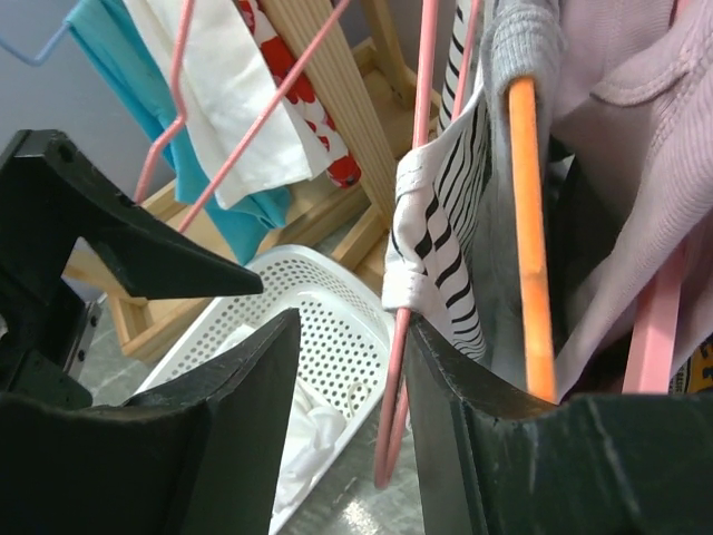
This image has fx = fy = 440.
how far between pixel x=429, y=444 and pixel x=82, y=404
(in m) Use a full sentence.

distance from pixel x=429, y=444 to pixel x=82, y=404 is roughly 0.188 meters

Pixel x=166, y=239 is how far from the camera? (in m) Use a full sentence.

The camera is separated from pixel x=166, y=239 by 0.215 meters.

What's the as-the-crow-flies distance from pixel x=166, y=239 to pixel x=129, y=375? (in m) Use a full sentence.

Pixel x=166, y=239 and pixel x=129, y=375 are 0.528 meters apart.

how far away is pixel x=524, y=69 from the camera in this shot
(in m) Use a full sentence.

From where the picture was taken, pixel x=524, y=69 is about 0.111 meters away.

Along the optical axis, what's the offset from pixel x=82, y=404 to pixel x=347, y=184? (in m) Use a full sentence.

Depth-wise, pixel x=347, y=184 exceeds pixel x=82, y=404 by 0.225 meters.

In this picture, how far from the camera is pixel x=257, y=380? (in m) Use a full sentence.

The camera is separated from pixel x=257, y=380 by 0.094 meters.

